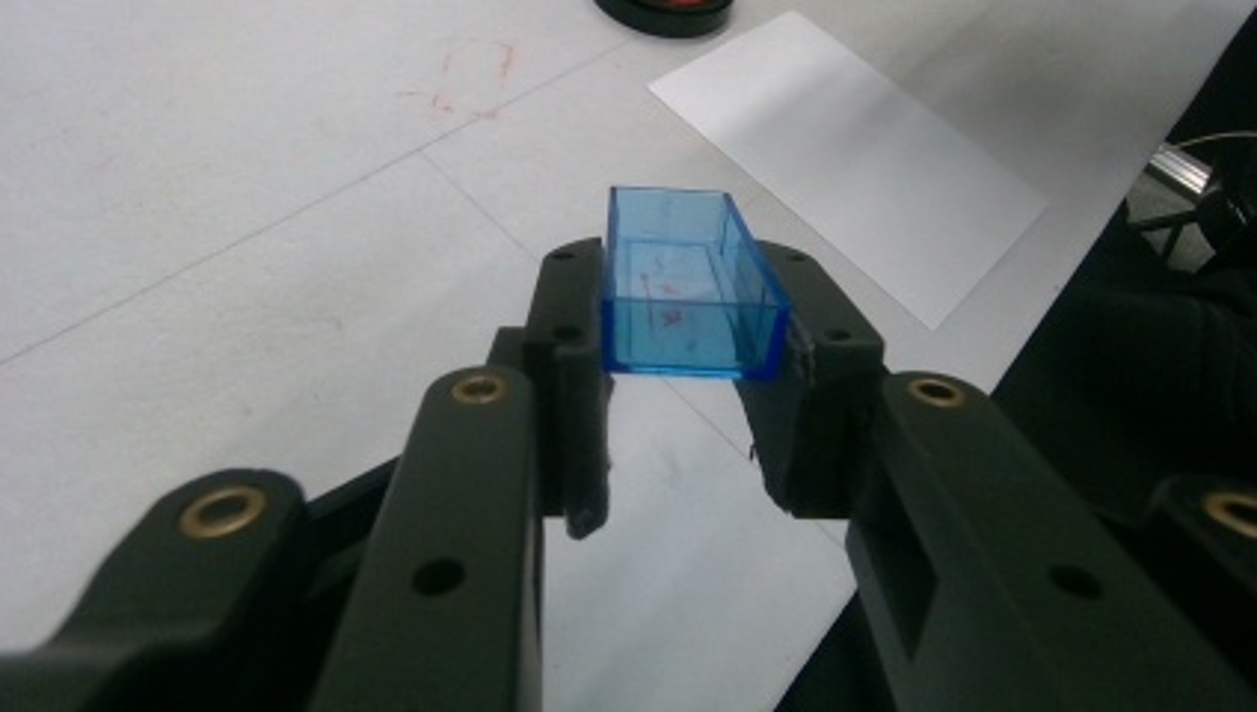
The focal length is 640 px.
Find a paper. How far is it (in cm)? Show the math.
Position in the image: (879, 173)
Edges: (730, 44), (989, 265)
Size in pixels = √((989 − 730)² + (265 − 44)²) = 340 px
Physical size ≈ 14.5 cm
Distance from the camera = focal length × physical size / size in pixels = 640 × 14.5 / 340 = 27.3 cm
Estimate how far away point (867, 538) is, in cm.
7.9
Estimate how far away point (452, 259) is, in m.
0.20
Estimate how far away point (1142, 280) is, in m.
0.30
